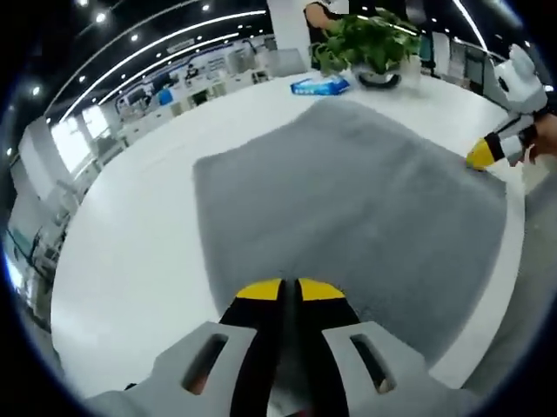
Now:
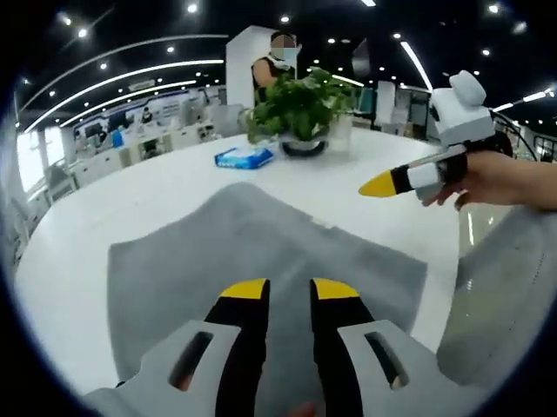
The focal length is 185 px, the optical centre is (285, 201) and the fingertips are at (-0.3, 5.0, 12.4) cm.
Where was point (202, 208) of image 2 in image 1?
[299, 118]
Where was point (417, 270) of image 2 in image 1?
[500, 187]
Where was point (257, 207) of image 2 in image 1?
[363, 113]
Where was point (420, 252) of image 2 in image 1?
[499, 174]
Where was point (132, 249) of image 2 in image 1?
[224, 160]
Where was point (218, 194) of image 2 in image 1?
[315, 105]
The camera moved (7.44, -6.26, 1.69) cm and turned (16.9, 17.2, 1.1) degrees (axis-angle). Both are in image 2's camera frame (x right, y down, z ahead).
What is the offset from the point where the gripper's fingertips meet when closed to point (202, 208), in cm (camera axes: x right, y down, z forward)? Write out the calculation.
Match in image 1: (299, 118)
Lens distortion: too large to triangulate
Estimated depth ≈ 28.8 cm
Right of the camera ≈ -13.9 cm
Down from the camera ≈ 1.3 cm
Offset = (right, down, depth) - fingertips = (-13.9, 1.3, 28.8) - (-0.3, 5.0, 12.4) = (-13.6, -3.7, 16.4) cm
If I closed now, would that point be between the fingertips? no
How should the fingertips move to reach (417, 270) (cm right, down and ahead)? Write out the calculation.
Match in image 1: (500, 187)
Lens distortion: too large to triangulate
Estimated depth ≈ 18.6 cm
Right of the camera ≈ 17.6 cm
Down from the camera ≈ 9.2 cm
Offset = (right, down, depth) - fingertips = (17.6, 9.2, 18.6) - (-0.3, 5.0, 12.4) = (17.9, 4.2, 6.2) cm
If I closed now, would that point be between the fingertips? no
